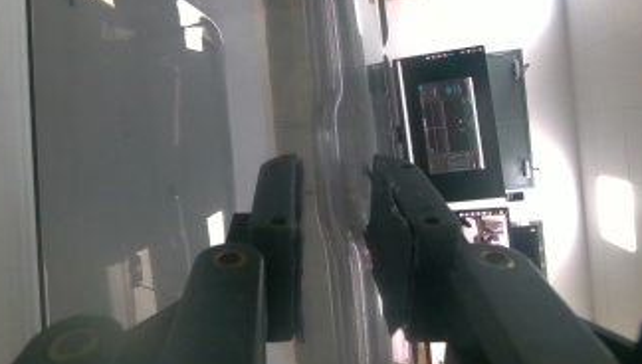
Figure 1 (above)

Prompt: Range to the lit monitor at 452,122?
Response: 5.6 ft

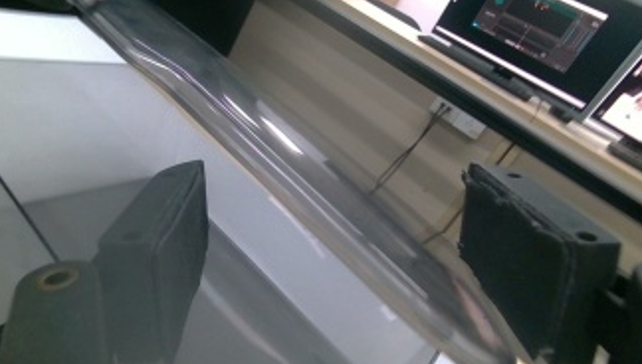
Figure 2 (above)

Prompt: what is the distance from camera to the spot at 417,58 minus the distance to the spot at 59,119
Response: 2.7 ft

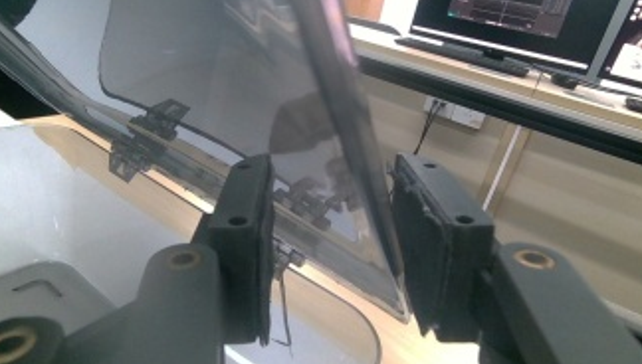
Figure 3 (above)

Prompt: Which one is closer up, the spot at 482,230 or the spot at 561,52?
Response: the spot at 482,230

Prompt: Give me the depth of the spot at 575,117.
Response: 2.8 ft

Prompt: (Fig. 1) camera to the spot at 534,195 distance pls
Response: 12.6 ft

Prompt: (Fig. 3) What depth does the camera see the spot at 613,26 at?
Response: 4.3 ft

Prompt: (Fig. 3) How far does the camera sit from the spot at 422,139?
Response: 4.3 ft

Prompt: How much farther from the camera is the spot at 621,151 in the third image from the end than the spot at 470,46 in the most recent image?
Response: 5.6 ft

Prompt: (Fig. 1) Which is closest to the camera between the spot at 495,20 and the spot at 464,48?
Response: the spot at 464,48

